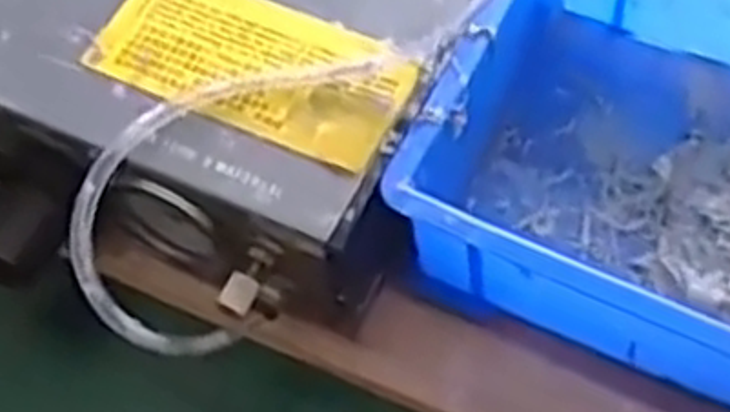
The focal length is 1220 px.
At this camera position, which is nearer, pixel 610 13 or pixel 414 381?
pixel 414 381

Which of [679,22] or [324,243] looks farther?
[679,22]

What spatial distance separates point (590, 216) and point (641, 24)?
7.9 cm

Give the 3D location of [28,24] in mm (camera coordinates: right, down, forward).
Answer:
(-113, -61, 413)

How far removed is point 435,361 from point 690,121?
13.0 cm

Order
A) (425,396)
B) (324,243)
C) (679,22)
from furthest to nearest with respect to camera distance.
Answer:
(679,22) → (425,396) → (324,243)

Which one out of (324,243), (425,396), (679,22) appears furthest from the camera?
(679,22)

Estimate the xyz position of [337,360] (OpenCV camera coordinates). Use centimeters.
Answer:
(-0.9, 5.1, 40.9)

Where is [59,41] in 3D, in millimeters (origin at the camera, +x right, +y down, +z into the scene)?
(-101, -55, 408)

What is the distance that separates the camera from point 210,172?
0.38 meters

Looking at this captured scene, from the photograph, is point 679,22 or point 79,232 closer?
point 79,232

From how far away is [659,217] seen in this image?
0.43m

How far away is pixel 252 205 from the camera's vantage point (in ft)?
1.22

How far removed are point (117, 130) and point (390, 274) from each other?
0.10 meters

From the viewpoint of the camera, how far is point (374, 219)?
1.358ft

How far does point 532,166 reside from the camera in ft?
1.44

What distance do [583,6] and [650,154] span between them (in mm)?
66

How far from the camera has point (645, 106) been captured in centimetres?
44.8

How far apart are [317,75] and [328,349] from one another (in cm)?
9.0

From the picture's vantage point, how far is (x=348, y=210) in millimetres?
370

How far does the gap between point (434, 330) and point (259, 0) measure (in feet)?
0.41

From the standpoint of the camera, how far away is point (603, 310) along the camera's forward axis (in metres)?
0.39

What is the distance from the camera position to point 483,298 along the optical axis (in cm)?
41.2
